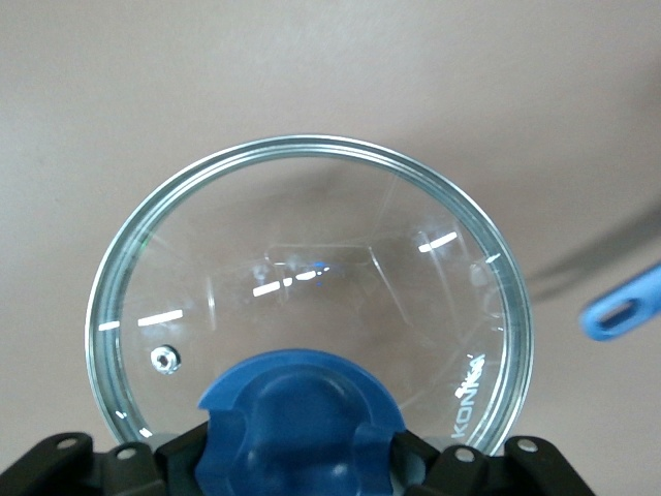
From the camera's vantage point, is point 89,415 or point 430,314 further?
point 89,415

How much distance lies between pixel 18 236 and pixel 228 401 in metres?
0.342

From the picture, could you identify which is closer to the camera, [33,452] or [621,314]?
[33,452]

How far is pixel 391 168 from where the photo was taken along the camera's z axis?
0.206 metres

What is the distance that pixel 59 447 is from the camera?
3.93 inches

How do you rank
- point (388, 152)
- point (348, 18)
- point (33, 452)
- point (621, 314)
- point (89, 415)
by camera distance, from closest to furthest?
point (33, 452), point (388, 152), point (621, 314), point (348, 18), point (89, 415)

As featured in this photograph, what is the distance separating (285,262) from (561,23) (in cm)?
26.2

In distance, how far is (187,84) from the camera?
30.1 centimetres

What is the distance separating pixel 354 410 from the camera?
128mm

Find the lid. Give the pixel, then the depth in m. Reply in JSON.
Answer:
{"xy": [310, 257], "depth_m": 0.322}

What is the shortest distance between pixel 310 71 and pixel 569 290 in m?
0.284

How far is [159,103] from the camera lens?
0.307 metres

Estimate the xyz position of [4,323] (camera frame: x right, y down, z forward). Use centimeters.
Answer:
(-32.2, 7.0, 38.8)

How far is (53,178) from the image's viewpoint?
0.333 m

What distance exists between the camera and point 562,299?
351mm

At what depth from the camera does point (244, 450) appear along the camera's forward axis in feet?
0.400

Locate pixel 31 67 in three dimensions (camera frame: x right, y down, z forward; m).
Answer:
(-0.229, -0.140, 0.302)

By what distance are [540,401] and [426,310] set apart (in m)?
0.175
